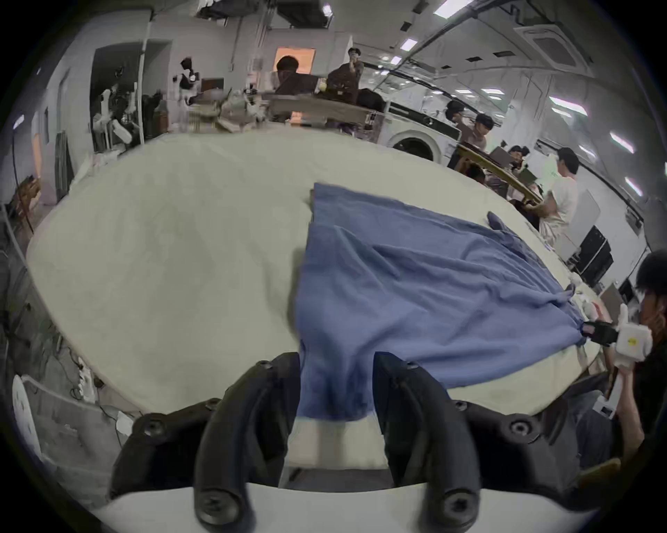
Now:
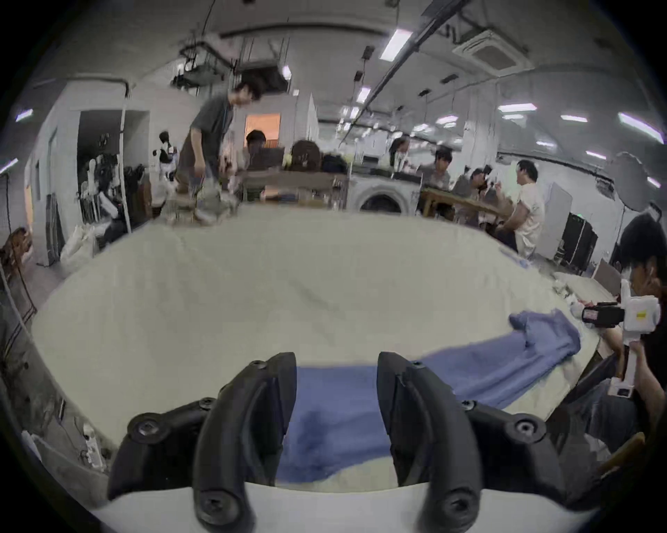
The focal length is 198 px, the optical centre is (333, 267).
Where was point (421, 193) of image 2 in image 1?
[457, 148]
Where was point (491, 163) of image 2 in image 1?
[529, 147]
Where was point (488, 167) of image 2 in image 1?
[526, 148]
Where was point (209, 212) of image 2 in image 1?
[233, 121]
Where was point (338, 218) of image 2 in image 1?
[371, 147]
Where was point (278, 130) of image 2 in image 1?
[310, 65]
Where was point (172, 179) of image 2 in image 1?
[192, 103]
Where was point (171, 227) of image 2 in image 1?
[189, 134]
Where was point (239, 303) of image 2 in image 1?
[262, 192]
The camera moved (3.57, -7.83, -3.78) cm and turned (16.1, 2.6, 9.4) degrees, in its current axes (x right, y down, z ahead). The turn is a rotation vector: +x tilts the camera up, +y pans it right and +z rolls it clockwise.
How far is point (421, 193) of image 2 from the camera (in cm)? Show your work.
Match in image 1: (457, 148)
Lens distortion: too large to triangulate
Depth by eye ≈ 146.2 cm
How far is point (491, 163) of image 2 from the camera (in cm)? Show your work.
Match in image 1: (529, 147)
Lens distortion: too large to triangulate
Depth by eye ≈ 455.4 cm
